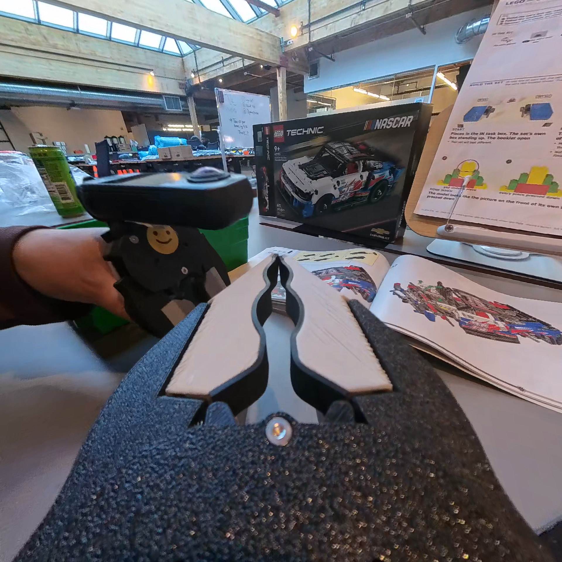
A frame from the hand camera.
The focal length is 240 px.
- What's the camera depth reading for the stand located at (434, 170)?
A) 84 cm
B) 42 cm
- B) 42 cm
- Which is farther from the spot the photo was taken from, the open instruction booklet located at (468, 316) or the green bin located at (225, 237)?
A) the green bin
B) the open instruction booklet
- A) the green bin
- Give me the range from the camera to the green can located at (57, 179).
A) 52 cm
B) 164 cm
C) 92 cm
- A) 52 cm
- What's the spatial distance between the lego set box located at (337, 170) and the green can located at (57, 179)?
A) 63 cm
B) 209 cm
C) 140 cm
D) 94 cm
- A) 63 cm
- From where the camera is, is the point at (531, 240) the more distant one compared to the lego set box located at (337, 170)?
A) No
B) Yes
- A) No
